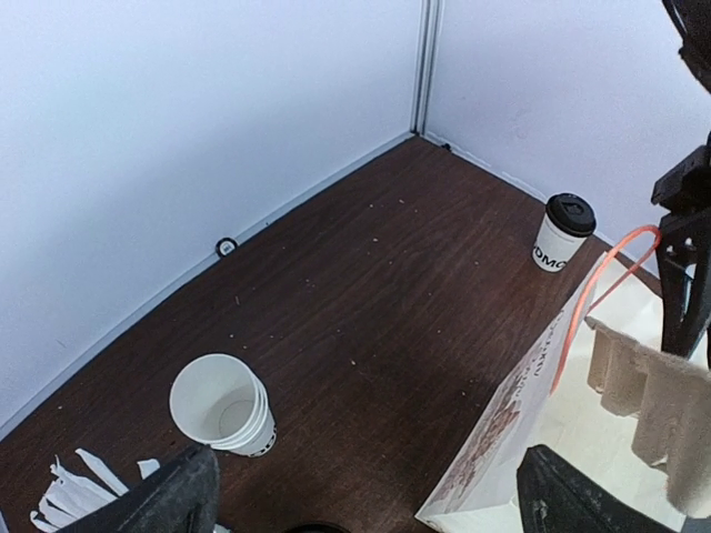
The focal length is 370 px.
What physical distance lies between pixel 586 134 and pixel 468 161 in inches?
10.55

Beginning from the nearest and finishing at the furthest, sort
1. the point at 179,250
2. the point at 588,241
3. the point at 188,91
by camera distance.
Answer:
the point at 188,91 → the point at 179,250 → the point at 588,241

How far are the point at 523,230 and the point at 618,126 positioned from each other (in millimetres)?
281

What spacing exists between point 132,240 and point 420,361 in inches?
17.75

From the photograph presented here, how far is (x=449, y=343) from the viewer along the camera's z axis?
509 mm

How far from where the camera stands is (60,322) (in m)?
0.432

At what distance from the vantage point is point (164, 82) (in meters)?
0.387

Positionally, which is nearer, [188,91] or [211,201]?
[188,91]

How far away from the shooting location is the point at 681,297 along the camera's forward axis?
0.482 feet

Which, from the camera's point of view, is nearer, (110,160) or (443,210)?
(110,160)

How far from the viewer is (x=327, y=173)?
74.4cm

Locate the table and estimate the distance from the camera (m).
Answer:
[367,505], 0.376 m

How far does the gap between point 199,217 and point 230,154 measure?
0.367 feet

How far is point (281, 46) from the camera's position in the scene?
0.483 meters

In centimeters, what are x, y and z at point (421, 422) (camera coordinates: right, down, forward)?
(7.0, 18.1, 44.0)

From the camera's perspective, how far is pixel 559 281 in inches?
22.84

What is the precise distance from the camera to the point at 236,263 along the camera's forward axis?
1.937 ft

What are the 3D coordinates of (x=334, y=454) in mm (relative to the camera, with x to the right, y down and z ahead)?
(-36, 213, 414)
